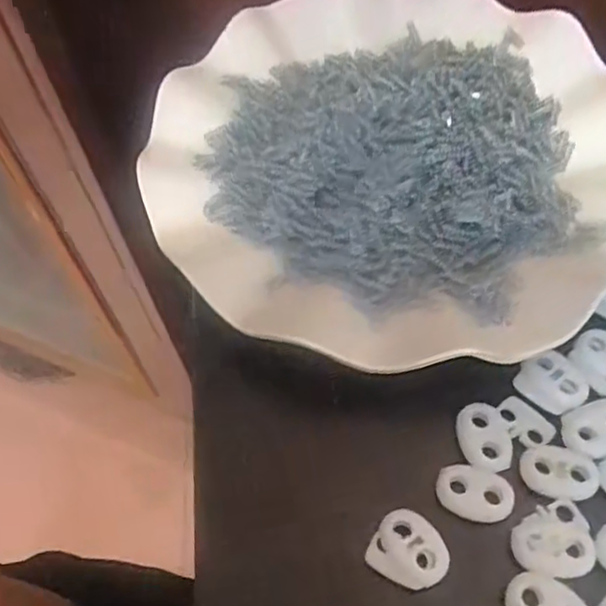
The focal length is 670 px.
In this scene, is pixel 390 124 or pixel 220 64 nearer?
pixel 390 124

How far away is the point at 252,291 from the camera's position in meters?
0.226

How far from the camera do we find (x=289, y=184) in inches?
9.53

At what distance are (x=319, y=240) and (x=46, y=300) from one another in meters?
0.590

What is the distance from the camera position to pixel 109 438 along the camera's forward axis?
3.445ft

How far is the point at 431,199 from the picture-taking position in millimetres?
247

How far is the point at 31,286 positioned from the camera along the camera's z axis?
74.6cm

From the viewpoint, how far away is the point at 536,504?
7.69 inches

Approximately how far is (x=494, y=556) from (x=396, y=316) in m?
0.078

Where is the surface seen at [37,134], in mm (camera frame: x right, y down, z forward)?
(-201, -128, 512)

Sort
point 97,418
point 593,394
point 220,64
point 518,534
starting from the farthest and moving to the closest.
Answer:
point 97,418 > point 220,64 > point 593,394 > point 518,534

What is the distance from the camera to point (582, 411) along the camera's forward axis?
0.209 meters

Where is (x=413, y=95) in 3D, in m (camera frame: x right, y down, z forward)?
(0.041, -0.076, 0.251)

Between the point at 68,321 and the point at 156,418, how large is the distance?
307 mm

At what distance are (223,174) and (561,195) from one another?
0.405 feet

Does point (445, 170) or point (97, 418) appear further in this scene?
point (97, 418)

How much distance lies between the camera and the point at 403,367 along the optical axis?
202 millimetres

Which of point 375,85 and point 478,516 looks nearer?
point 478,516

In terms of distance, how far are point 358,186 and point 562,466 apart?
119mm

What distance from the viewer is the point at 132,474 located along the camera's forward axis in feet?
3.499

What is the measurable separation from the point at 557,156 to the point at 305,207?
0.324 feet

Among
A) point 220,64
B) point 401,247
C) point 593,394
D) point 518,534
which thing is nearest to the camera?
point 518,534

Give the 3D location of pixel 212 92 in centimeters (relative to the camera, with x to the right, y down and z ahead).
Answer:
(-3.8, -8.8, 28.4)
